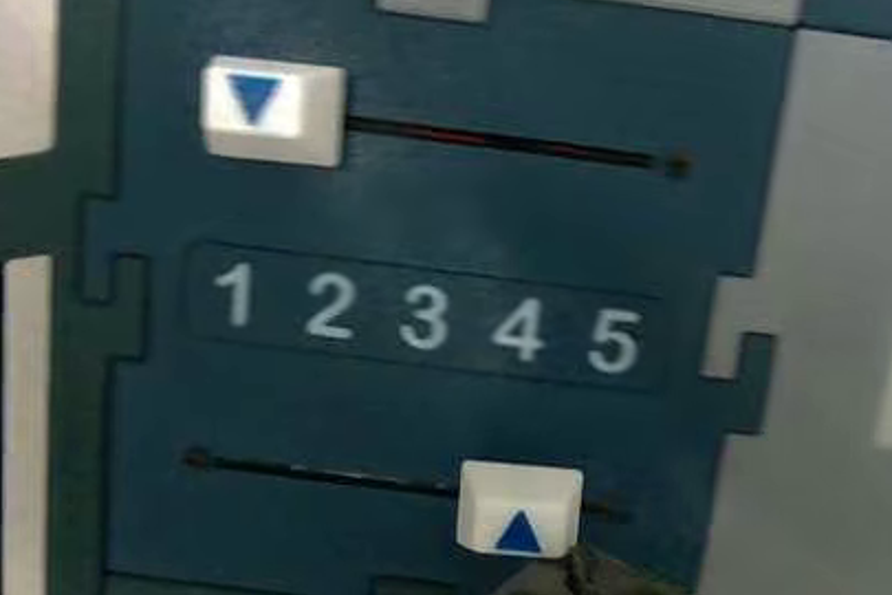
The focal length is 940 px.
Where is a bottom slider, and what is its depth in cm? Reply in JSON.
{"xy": [523, 505], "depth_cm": 13.9}
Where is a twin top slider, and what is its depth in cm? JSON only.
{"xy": [274, 109], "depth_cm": 12.7}
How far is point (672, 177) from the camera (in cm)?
14.3
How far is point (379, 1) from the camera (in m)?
0.14
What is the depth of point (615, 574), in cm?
12.5
